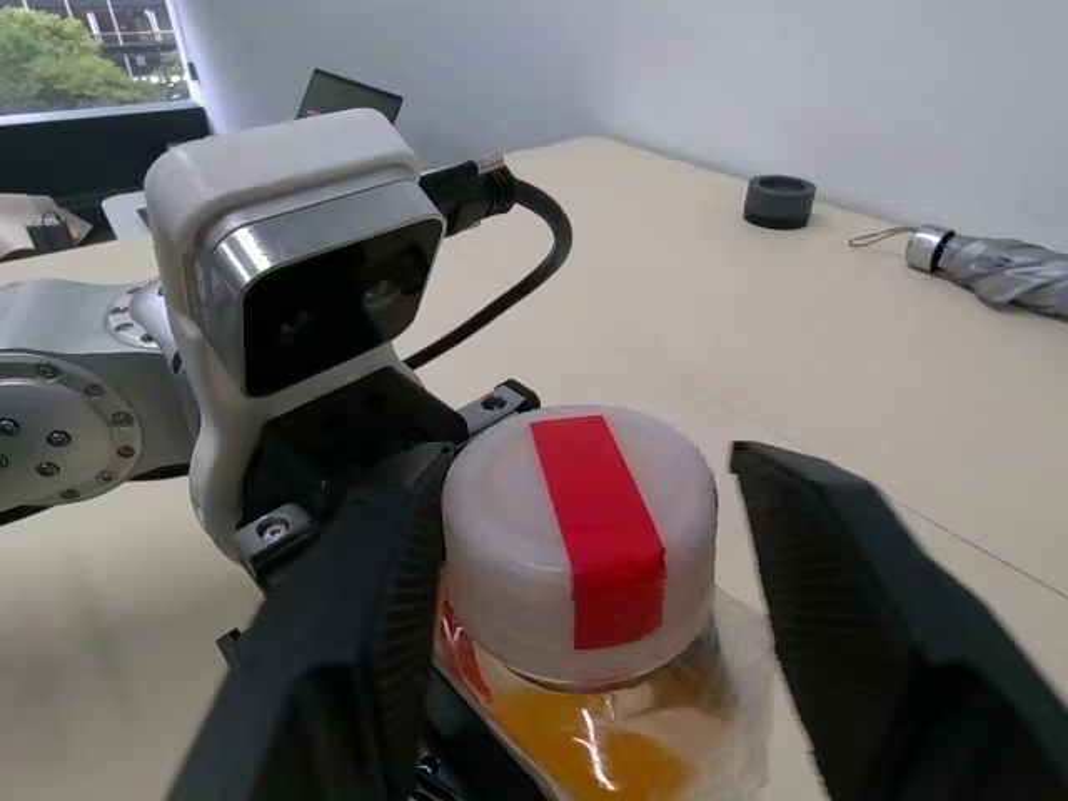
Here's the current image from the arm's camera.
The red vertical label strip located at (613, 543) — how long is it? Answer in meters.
Best guess, 0.034m.
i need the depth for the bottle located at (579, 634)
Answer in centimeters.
It's 8.6cm away.
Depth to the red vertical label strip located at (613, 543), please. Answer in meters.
The depth is 0.085m.
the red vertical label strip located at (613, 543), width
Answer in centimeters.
The red vertical label strip located at (613, 543): about 1.2cm.
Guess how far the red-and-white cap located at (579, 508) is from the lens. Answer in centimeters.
Approximately 9.0cm.
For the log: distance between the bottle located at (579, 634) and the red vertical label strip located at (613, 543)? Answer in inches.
Around 0.5in, point to point.
